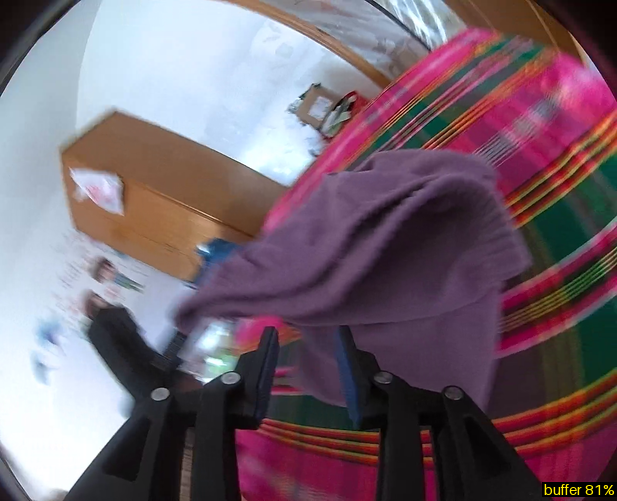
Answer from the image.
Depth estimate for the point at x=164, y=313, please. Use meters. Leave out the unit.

1.551

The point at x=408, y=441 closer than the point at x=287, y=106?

yes

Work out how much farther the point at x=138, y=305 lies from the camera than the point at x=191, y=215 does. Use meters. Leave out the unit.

0.311

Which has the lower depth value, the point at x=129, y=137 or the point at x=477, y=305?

point at x=477, y=305

